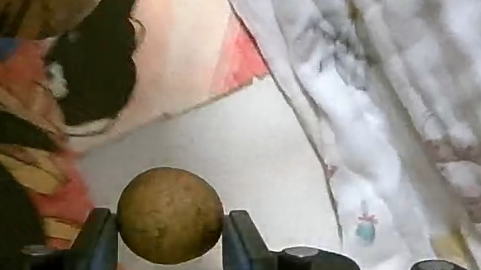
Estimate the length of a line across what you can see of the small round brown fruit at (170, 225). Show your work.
Real size ≈ 2.4 cm
Edge pixels: (170, 168), (170, 264)
Size in pixels = 264 − 168 = 96 px
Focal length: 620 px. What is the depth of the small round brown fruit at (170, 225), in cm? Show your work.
Distance = focal length × real size ÷ size in pixels = 620 × 2.4 ÷ 96 = 15.5 cm
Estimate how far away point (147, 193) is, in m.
0.149
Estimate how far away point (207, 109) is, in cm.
23.9
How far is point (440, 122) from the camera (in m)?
0.207
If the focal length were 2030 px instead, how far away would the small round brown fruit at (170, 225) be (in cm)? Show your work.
Distance = focal length × real size ÷ size in pixels = 2030 × 2.4 ÷ 96 = 50.8 cm
